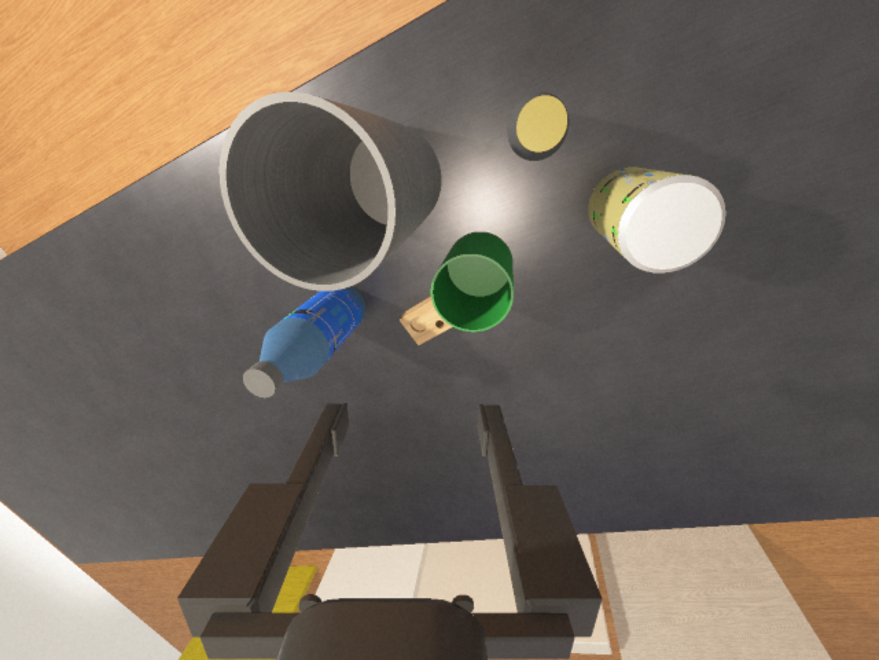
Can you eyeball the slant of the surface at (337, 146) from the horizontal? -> 88°
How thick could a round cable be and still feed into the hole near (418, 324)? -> 0.8 inches
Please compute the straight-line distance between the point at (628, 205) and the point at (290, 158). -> 9.9 inches
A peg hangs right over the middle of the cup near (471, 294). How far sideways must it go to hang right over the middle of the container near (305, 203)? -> 5.1 inches
